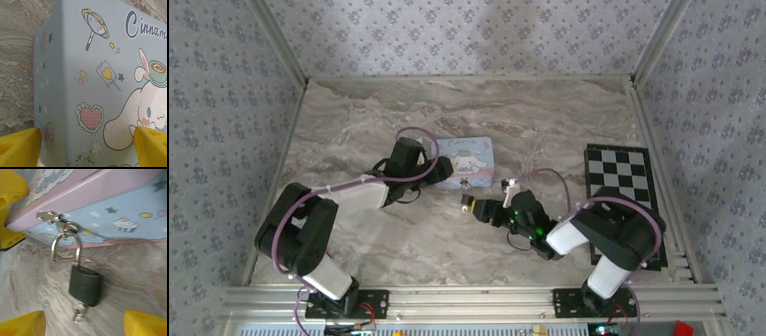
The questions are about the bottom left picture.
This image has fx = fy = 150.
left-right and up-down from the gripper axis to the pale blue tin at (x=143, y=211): Right: 3.3 cm, up: 6.1 cm.
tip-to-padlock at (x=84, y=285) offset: Right: 0.1 cm, up: 0.0 cm, forward: 3.4 cm.
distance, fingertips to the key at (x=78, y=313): 4.9 cm.
